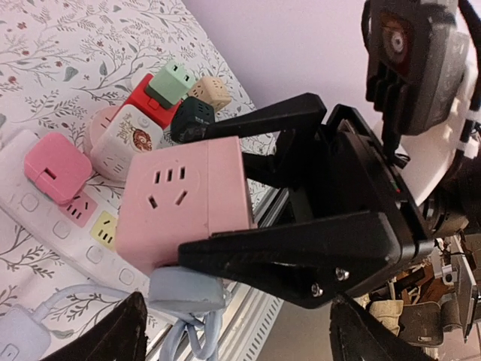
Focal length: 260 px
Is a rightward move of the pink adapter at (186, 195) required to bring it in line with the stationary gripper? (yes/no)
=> Yes
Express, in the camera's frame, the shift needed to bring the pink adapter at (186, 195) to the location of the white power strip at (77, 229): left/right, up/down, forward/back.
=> Left: 0.138 m / down: 0.045 m / forward: 0.111 m
